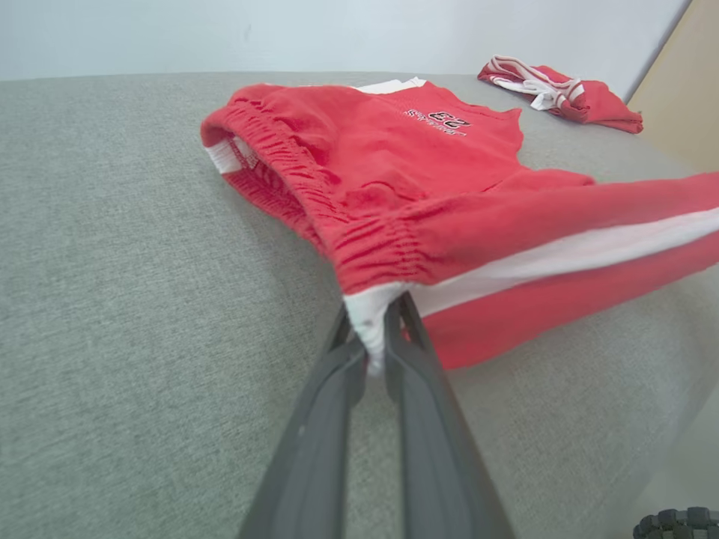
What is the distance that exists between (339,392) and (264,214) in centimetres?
16.4

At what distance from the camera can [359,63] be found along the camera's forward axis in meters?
0.64

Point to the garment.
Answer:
(416, 195)

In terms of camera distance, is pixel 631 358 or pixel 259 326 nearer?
pixel 259 326

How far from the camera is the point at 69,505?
0.11 meters

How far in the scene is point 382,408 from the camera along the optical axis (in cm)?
15.6

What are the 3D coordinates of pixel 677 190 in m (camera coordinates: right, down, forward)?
(0.160, -0.040, 0.173)

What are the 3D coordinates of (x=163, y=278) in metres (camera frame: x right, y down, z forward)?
(-0.092, 0.004, 0.173)

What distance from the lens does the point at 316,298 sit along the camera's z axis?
18.5 centimetres

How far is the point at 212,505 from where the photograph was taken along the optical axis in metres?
0.12

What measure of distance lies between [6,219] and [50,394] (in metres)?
0.10

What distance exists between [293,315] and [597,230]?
0.14 meters

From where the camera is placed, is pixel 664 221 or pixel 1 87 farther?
pixel 1 87

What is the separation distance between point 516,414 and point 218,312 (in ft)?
0.49

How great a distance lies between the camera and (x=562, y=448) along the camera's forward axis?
0.547 feet

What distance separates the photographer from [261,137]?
0.610 feet

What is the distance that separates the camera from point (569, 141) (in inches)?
16.39

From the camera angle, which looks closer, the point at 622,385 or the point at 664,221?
the point at 664,221
